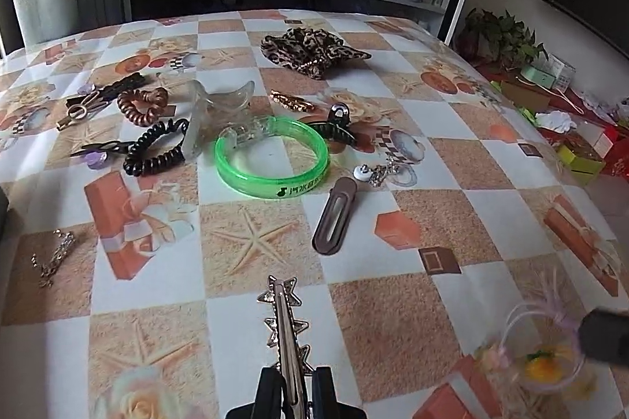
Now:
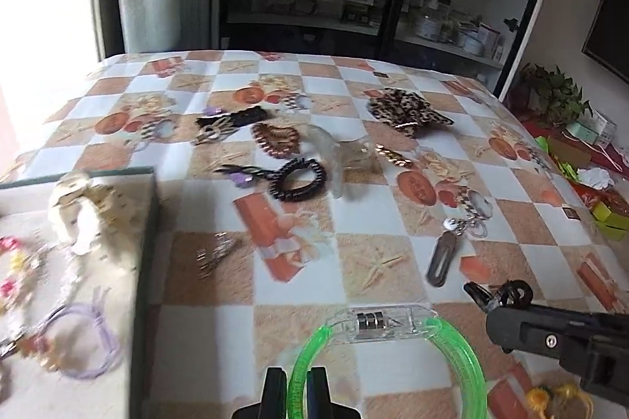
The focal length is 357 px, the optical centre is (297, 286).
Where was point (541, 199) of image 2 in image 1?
[491, 135]
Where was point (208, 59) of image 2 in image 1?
[103, 36]
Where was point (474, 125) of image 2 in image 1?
[403, 60]
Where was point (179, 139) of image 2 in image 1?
[48, 127]
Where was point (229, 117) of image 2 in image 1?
[101, 91]
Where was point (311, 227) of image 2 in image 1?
[170, 202]
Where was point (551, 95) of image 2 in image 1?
[501, 40]
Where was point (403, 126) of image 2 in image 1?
[305, 67]
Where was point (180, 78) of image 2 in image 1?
[66, 61]
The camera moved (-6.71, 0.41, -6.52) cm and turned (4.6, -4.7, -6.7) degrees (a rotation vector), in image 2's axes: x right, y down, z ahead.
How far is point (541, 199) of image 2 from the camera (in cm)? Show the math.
Same point in image 1: (491, 135)
Lens distortion: too large to triangulate
Estimated depth ≈ 35.0 cm
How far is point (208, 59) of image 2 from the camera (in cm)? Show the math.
Same point in image 1: (103, 36)
Lens distortion: too large to triangulate
Estimated depth ≈ 48.4 cm
